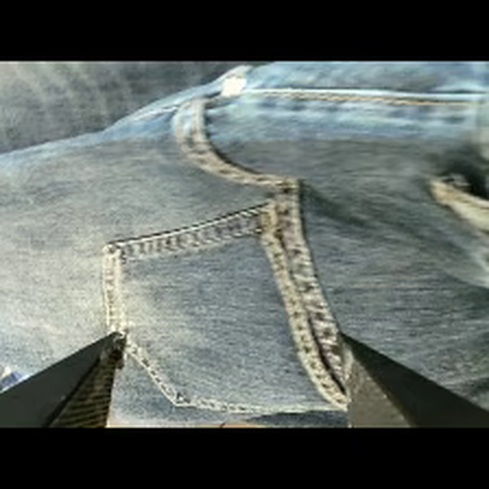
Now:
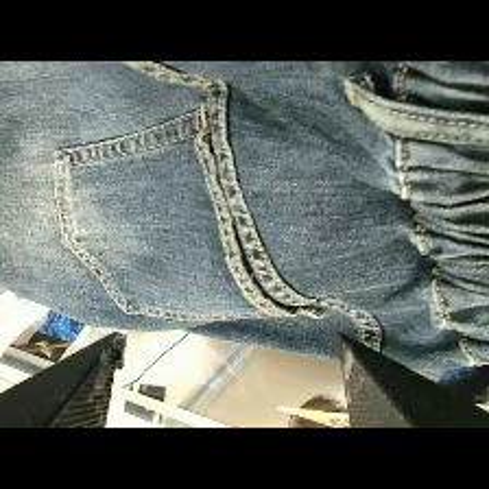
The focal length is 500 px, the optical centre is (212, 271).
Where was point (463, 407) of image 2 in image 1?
on the gripper
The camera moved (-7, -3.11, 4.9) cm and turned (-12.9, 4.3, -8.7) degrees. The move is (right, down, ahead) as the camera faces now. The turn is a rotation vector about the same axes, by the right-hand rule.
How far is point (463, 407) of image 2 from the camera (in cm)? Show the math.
In image 1: it moves with the camera, so can't triangulate
Estimated depth ~ 13.3 cm
